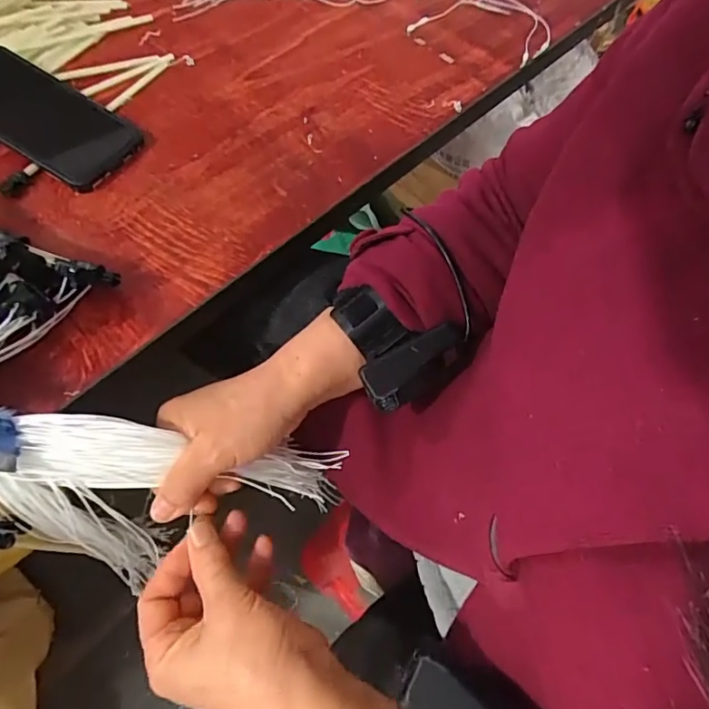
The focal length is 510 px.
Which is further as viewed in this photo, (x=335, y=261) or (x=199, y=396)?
(x=335, y=261)

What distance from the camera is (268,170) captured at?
0.432m

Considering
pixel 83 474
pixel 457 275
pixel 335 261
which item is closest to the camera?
pixel 83 474

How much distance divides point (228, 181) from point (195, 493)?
0.258m

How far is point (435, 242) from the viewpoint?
353 mm

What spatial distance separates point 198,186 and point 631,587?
402mm

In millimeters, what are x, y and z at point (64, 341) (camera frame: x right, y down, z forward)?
(-202, -10, 353)

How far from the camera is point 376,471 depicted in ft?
1.183

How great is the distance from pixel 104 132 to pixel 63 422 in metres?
0.269

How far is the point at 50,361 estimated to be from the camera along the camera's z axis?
0.347 m

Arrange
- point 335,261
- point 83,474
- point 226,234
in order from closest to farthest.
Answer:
point 83,474 → point 226,234 → point 335,261

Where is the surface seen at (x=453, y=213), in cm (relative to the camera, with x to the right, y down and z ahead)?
(7.0, -10.0, 35.3)

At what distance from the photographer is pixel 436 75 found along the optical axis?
0.495 m

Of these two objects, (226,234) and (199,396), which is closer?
(199,396)

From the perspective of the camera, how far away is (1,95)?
41.9cm

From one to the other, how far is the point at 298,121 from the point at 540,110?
2.326 feet

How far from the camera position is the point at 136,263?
381mm

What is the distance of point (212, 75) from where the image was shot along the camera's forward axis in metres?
0.480

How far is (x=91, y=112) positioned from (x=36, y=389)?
0.247 metres

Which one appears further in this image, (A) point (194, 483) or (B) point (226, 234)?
(B) point (226, 234)

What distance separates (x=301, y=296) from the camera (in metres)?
0.415

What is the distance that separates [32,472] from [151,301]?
0.443ft

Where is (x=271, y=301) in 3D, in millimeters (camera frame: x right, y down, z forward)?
(-69, -45, 422)
